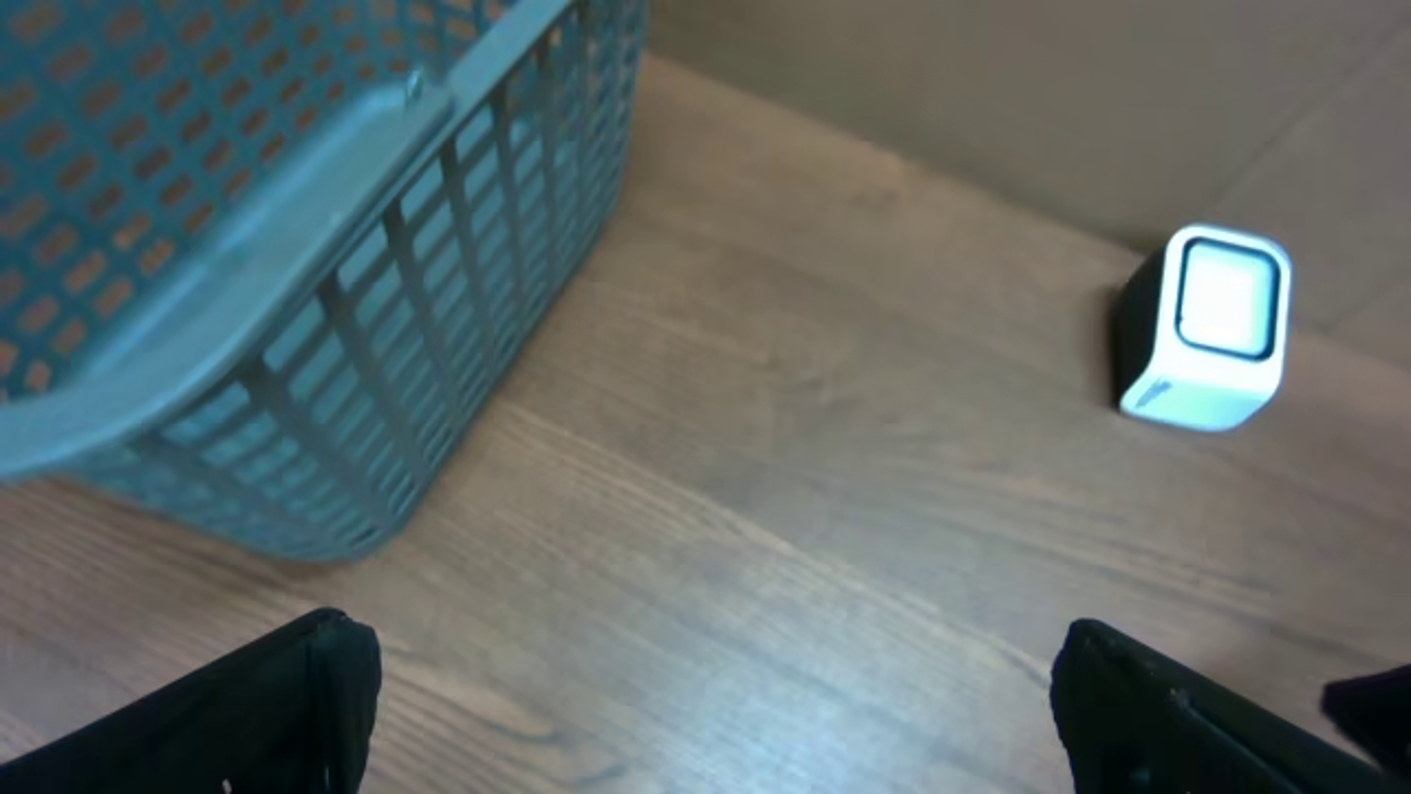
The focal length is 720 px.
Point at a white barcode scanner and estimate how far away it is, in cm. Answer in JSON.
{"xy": [1202, 301], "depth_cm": 49.7}
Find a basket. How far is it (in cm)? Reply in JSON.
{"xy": [252, 219], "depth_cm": 50.0}
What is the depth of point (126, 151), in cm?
40.5
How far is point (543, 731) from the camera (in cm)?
39.8
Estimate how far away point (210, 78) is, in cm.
43.6
